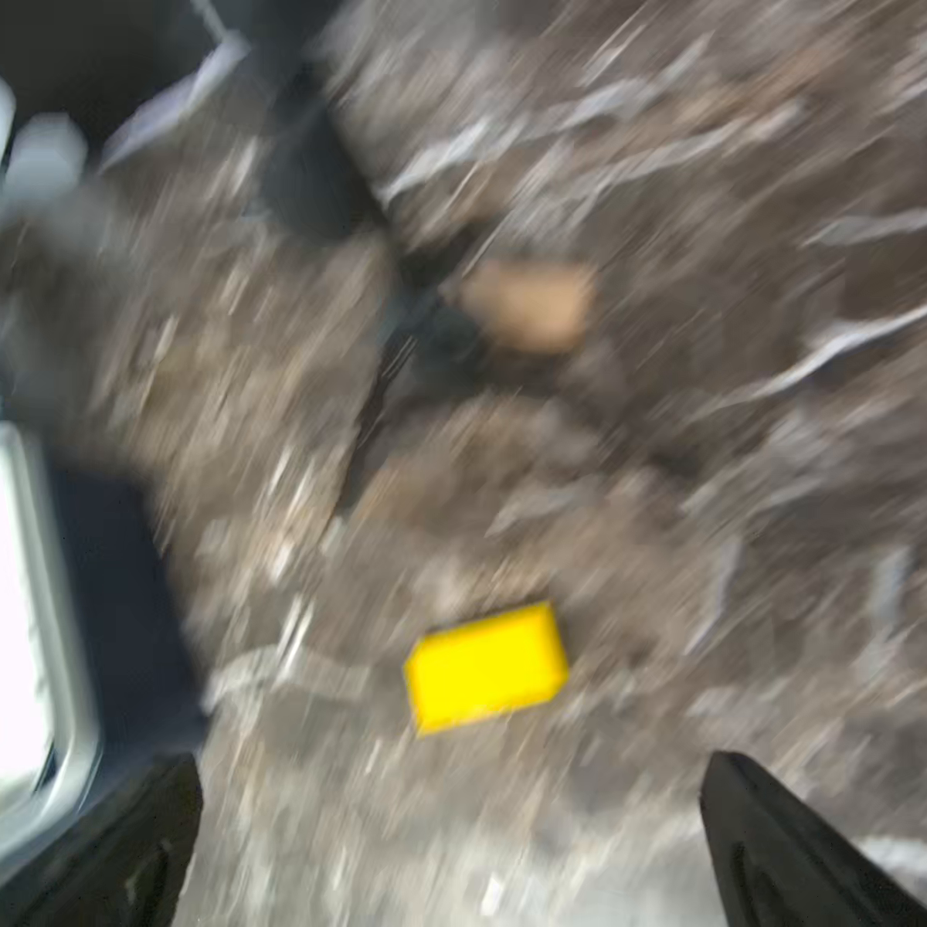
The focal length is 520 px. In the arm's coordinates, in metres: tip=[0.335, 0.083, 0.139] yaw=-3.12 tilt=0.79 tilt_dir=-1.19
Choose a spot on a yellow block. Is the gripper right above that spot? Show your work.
Yellow block: pixel (487, 667)
Going straight down, the gripper lands at: (548, 695)
Error right in the picture ≈ -0.023 m
Error up in the picture ≈ 0.008 m
Picture right, in the arm's axes = (cos(yaw), sin(yaw)) = (cos(-3.12), sin(-3.12)) = (-1.000, -0.022)
Picture up, in the arm's axes = (-sin(yaw), cos(yaw)) = (0.022, -1.000)
Move = error right × picture right + error up × picture up = -0.023 × (-1.000, -0.022) + 0.008 × (0.022, -1.000) = (0.023, -0.007) m
New position = tip + move = (0.335, 0.083) + (0.023, -0.007) = (0.358, 0.076) m
Length of the move = √(0.023² + (-0.007)²) = 0.024 m
Lined up (within 0.02 m)? 0.024 ≥ 0.02, so no
